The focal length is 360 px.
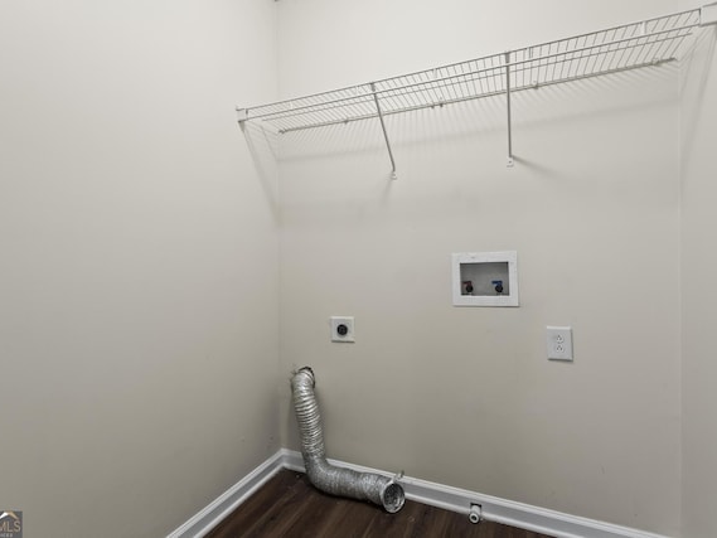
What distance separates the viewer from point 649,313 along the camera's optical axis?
1.29m

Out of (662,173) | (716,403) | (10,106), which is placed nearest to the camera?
(10,106)

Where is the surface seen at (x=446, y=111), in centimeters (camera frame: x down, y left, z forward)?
(-66, -37, 153)

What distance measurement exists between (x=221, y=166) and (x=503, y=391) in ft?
4.88

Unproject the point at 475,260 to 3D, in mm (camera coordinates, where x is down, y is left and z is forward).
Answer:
(-36, -477, 1488)

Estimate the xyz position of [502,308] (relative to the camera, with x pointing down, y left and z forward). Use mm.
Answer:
(157, -575, 1465)

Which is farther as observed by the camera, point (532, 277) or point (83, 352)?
point (532, 277)

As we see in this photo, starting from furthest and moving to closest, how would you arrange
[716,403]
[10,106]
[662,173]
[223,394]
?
[223,394] > [662,173] > [716,403] > [10,106]

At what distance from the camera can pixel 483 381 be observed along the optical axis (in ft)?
4.92

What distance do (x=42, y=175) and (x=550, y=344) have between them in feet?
5.65

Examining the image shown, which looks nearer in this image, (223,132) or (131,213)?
(131,213)

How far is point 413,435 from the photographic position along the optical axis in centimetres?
162

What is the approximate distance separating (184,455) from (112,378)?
440mm

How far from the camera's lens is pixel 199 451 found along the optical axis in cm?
138

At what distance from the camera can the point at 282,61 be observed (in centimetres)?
184

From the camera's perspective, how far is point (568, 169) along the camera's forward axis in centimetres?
137

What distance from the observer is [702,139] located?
1.12 meters

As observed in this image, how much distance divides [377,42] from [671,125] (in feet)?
3.85

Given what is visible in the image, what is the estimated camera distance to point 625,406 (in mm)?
1323

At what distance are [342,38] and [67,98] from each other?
1.20 meters

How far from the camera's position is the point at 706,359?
1.10 m

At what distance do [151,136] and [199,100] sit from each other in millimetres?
302

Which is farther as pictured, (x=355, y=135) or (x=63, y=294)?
(x=355, y=135)
